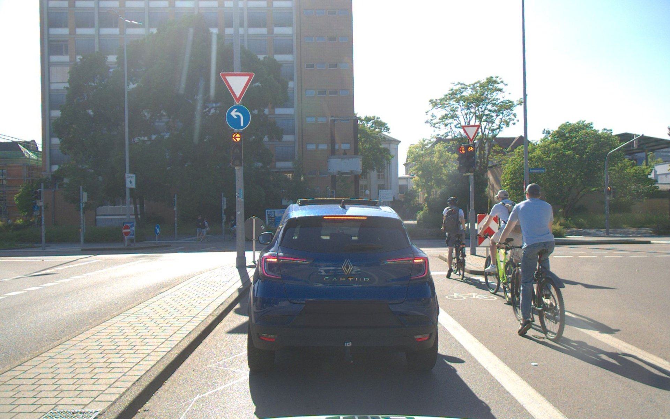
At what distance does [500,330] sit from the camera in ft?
23.7

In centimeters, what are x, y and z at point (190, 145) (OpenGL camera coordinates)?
(-1348, 523, -5062)

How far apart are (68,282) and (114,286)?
2008mm

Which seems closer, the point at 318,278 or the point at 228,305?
the point at 318,278

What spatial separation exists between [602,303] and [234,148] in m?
55.5

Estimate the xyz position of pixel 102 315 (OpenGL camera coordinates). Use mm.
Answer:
(-3474, -1527, -8228)

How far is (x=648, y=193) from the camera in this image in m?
50.2

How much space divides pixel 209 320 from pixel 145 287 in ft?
15.3

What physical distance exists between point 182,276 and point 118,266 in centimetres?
480

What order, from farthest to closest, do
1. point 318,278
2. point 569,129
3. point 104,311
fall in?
point 569,129 > point 104,311 > point 318,278

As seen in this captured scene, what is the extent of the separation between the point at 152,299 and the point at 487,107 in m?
66.1

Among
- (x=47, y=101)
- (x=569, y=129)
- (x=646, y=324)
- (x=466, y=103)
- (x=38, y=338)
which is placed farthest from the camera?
(x=47, y=101)

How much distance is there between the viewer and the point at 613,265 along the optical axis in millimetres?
14629

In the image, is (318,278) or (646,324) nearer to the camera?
(318,278)

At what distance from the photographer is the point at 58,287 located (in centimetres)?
1196

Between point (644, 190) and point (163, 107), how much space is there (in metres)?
41.9

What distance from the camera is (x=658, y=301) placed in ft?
30.9

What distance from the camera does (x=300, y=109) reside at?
79.5 meters

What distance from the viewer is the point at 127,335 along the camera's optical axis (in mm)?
6271

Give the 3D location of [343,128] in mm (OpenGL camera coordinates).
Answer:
(411, 10437, -79781)

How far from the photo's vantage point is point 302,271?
489 cm

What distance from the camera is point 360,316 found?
16.4 feet
